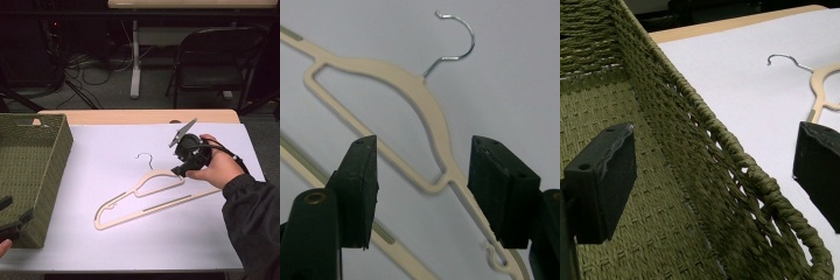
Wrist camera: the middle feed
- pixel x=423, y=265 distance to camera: 20.6 cm
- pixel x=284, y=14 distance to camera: 22.4 cm
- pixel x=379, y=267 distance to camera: 20.0 cm
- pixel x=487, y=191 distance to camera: 9.1 cm
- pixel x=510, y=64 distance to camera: 26.0 cm
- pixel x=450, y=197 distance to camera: 22.2 cm
